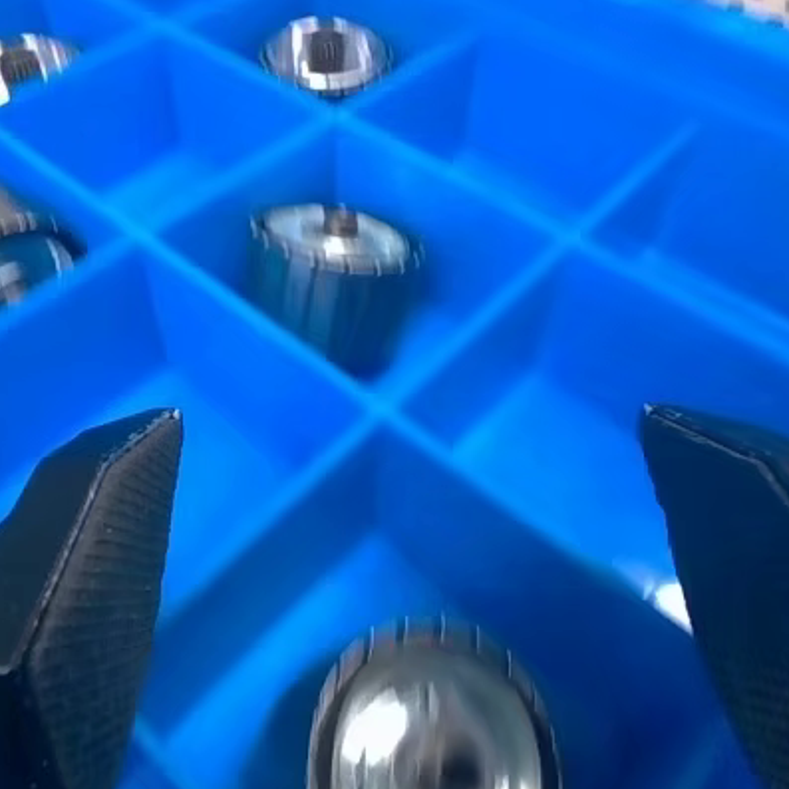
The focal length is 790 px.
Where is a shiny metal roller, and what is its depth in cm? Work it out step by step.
Location: (434, 740)
Edges: (313, 729), (551, 729)
Apparent size = 551 - 313 = 238 px
Physical size ≈ 3.0 cm
Distance = focal length × physical size / apparent size = 790 × 3.0 / 238 = 10.0 cm
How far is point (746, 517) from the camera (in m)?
0.078
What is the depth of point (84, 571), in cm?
6.9
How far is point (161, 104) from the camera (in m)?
0.193
